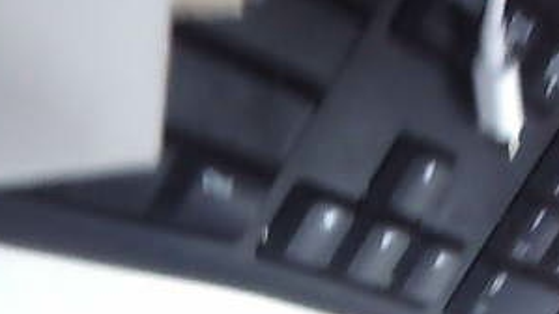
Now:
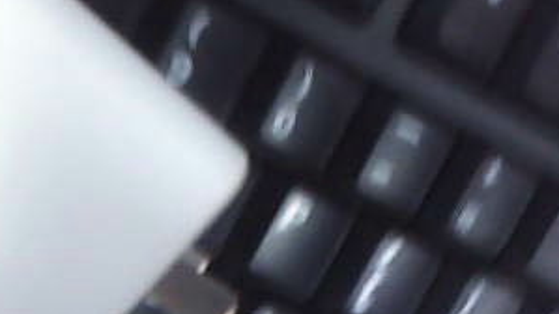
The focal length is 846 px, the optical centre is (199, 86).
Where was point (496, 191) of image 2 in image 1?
out of view
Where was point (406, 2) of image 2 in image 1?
out of view
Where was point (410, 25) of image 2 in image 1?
out of view
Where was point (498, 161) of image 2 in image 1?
out of view
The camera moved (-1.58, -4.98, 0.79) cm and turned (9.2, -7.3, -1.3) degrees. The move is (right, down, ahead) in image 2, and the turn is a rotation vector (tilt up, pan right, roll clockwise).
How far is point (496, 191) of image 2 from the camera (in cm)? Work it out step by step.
In image 1: out of view, so can't triangulate
Depth by eye ≈ 14.4 cm
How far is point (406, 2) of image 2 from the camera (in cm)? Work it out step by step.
In image 1: out of view, so can't triangulate
Depth by eye ≈ 13.4 cm
